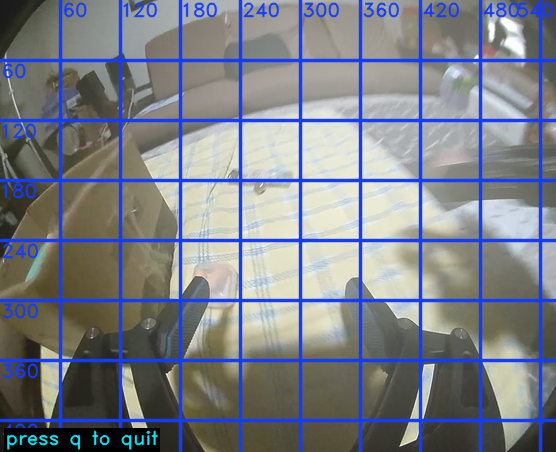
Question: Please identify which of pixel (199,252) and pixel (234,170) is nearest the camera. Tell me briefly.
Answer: Should be pixel (199,252).

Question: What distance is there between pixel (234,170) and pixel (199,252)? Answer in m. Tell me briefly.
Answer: About 0.130 m, straight-line.

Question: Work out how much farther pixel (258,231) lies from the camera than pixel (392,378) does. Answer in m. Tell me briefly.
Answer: by 0.152 m

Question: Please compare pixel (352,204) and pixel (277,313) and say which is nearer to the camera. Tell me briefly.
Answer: pixel (277,313)

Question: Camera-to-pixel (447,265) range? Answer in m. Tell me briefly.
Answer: 0.136 m.

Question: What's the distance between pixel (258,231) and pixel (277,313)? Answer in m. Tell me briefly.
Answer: 0.081 m

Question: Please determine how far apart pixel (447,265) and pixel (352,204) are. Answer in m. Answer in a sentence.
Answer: That's roughly 0.108 m.

